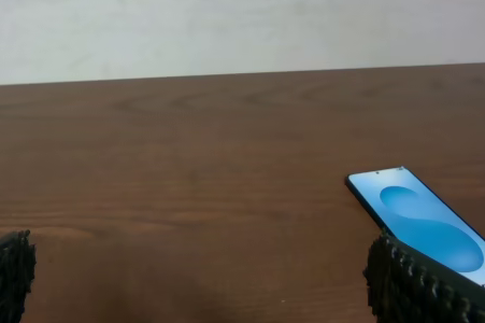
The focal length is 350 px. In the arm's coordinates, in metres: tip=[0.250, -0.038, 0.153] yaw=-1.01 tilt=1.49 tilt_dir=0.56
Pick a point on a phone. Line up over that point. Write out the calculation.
Phone: pixel (408, 210)
Where the gripper would land: below the picture
Error right in the picture ≈ 0.195 m
Error up in the picture ≈ 0.177 m
Picture right, in the arm's axes = (cos(yaw), sin(yaw)) = (cos(-1.01), sin(-1.01)) = (0.532, -0.847)
Picture up, in the arm's axes = (-sin(yaw), cos(yaw)) = (0.847, 0.532)
Move = error right × picture right + error up × picture up = 0.195 × (0.532, -0.847) + 0.177 × (0.847, 0.532) = (0.254, -0.071) m
New position = tip + move = (0.250, -0.038) + (0.254, -0.071) = (0.504, -0.109) m
Distance to move = √(0.254² + (-0.071)²) = 0.264 m
Lined up before the move (within 0.02 m)? 0.264 ≥ 0.02, so no
